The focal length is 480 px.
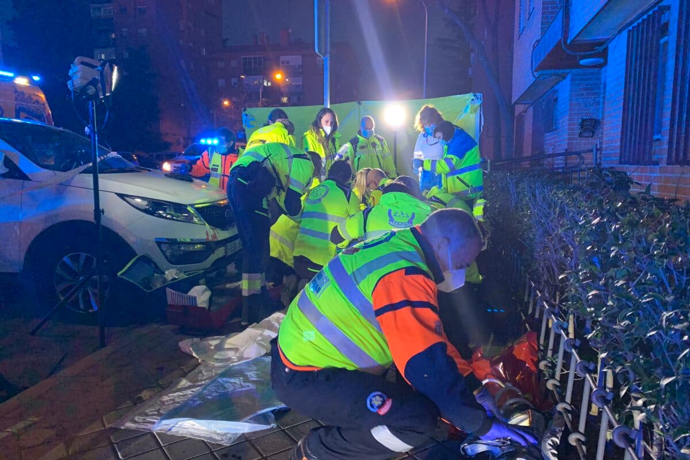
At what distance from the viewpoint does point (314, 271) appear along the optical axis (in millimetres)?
4645

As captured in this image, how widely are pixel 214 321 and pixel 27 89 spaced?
206 inches

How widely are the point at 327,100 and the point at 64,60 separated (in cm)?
2278

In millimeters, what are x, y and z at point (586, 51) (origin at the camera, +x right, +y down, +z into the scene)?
(3812, -2821, 7656)

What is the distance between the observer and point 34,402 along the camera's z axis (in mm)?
3328

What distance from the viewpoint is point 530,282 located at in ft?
12.2

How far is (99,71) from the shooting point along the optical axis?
4.28m

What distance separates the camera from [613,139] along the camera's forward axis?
7.39 m

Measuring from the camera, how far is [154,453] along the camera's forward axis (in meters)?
2.71

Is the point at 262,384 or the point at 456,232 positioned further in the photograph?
the point at 262,384

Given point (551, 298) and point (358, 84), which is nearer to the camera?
point (551, 298)

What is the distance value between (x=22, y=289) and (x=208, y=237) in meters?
2.10

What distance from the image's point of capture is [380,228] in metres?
3.91

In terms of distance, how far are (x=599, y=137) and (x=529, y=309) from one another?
579cm

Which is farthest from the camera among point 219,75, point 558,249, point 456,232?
point 219,75

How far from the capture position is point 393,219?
3.89 meters

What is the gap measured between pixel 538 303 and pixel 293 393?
6.33 feet

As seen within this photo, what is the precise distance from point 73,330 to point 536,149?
11027 millimetres

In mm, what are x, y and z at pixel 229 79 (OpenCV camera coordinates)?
(-15274, -19922, 64188)

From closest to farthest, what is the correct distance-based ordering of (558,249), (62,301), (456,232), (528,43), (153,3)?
1. (456,232)
2. (558,249)
3. (62,301)
4. (528,43)
5. (153,3)

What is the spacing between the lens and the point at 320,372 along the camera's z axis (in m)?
2.19

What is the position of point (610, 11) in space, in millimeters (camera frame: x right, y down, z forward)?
(3214, -2650, 5867)

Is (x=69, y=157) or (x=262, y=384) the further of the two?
(x=69, y=157)
